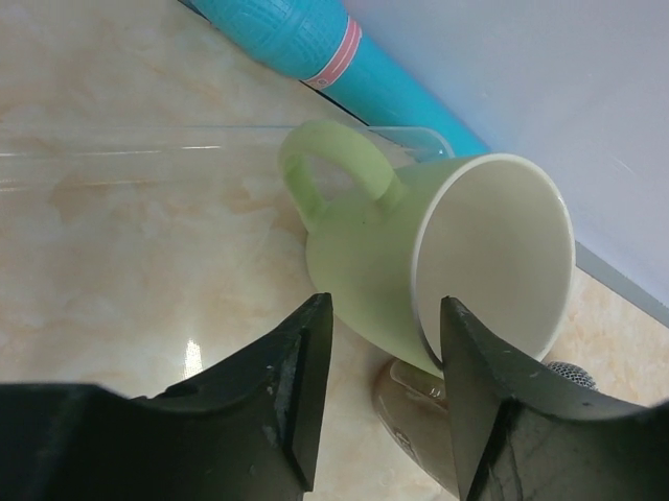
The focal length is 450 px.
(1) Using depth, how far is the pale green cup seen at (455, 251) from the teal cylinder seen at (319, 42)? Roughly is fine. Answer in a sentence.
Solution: The real-world distance between the pale green cup seen at (455, 251) and the teal cylinder seen at (319, 42) is approximately 0.11 metres.
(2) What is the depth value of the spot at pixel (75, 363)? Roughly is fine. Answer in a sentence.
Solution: Judging by eye, the spot at pixel (75, 363) is 0.18 metres from the camera.
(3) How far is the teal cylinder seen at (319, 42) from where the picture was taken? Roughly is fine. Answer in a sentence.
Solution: The distance between the camera and the teal cylinder seen at (319, 42) comes out to 0.19 metres.
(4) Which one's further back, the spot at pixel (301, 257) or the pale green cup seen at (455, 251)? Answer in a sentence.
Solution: Comparing the pale green cup seen at (455, 251) and the spot at pixel (301, 257), the more distant object is the spot at pixel (301, 257).
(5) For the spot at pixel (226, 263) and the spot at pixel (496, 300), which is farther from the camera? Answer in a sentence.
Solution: As for the spot at pixel (226, 263) and the spot at pixel (496, 300), the farther away is the spot at pixel (226, 263).
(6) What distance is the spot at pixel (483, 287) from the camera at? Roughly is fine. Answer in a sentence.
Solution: The spot at pixel (483, 287) appears at a camera distance of 0.18 metres.
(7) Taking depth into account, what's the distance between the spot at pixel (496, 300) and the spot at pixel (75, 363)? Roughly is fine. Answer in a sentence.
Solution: Taking depth into account, the spot at pixel (496, 300) and the spot at pixel (75, 363) are 0.16 metres apart.
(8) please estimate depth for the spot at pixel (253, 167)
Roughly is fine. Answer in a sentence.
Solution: From where the picture was taken, the spot at pixel (253, 167) is about 0.21 metres away.
